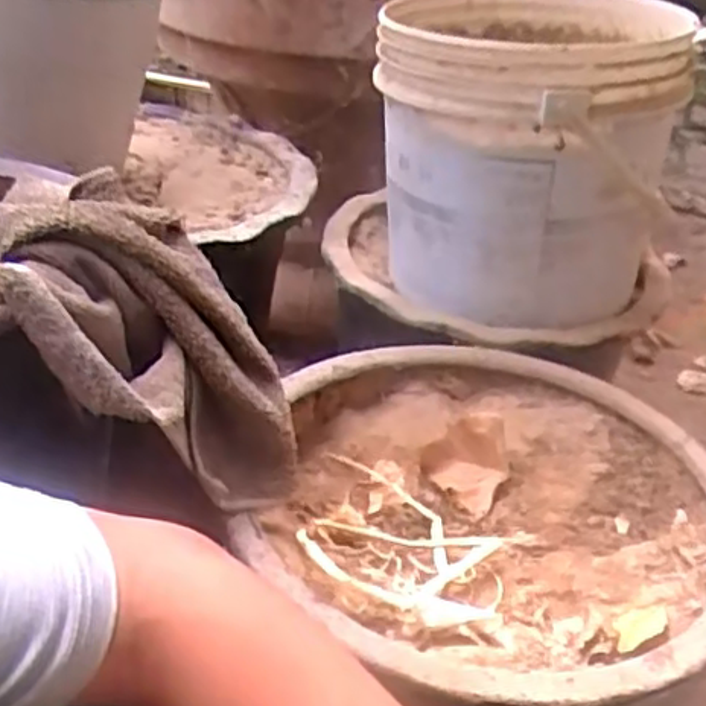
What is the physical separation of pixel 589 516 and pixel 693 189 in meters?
1.550

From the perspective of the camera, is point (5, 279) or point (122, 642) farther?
point (5, 279)

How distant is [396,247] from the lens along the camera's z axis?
787 millimetres

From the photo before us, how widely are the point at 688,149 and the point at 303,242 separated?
153.5 centimetres

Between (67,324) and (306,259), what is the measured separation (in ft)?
2.463

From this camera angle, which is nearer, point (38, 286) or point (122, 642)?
point (122, 642)

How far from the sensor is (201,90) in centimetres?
165.4

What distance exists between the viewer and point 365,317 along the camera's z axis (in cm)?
120.9

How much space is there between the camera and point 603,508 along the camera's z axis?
61.9 cm

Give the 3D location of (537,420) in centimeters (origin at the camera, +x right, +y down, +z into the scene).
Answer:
(13.9, 5.1, 69.5)

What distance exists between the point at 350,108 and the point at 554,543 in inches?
22.34

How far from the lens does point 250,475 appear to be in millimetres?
540

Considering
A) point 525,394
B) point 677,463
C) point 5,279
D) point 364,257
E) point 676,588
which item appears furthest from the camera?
point 364,257

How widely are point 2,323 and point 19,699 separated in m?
0.214

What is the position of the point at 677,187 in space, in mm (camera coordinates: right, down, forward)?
(701, -357, 1989)

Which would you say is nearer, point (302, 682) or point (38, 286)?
point (302, 682)

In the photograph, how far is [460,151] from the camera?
0.657 metres

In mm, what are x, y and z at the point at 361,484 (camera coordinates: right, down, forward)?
(6, 94, 655)

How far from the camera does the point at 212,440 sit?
532 mm

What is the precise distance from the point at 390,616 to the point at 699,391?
0.950 metres

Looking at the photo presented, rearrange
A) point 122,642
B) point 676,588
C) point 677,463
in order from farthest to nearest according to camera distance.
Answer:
1. point 677,463
2. point 676,588
3. point 122,642

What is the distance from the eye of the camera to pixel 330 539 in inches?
23.12

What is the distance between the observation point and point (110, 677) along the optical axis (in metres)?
0.308
